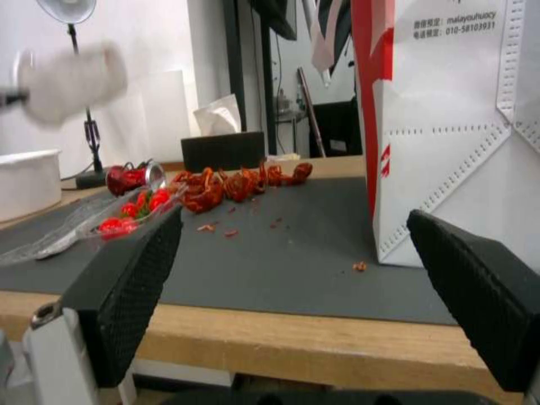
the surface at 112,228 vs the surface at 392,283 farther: the surface at 112,228
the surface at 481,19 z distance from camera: 208 mm
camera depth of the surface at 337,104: 2777 mm
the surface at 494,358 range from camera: 77 mm
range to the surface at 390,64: 231 mm
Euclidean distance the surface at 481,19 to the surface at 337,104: 2699 mm
